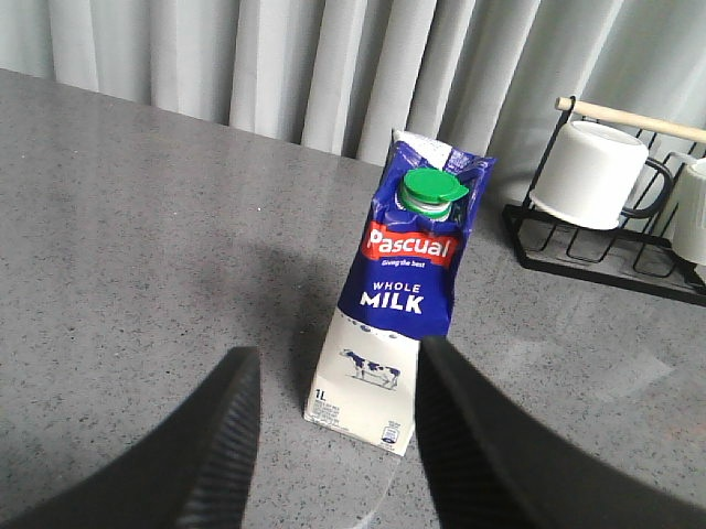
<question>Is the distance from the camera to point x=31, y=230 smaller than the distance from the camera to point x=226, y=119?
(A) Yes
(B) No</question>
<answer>A</answer>
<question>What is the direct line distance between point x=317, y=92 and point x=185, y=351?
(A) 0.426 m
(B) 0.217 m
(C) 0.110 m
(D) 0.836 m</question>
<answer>A</answer>
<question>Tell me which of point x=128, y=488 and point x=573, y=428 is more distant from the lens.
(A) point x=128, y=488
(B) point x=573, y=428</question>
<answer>B</answer>
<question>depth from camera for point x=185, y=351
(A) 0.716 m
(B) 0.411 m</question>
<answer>B</answer>
